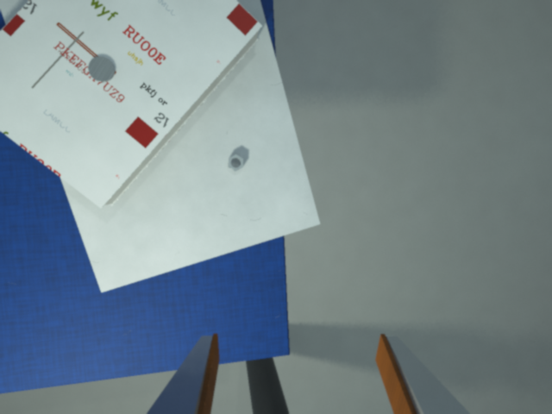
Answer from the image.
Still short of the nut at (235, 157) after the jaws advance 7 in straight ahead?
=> yes
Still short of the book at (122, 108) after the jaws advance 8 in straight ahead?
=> yes
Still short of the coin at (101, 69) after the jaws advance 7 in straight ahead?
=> yes
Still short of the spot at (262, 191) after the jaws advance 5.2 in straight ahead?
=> yes
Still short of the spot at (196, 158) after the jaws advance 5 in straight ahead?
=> yes
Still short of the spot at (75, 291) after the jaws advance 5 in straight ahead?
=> yes
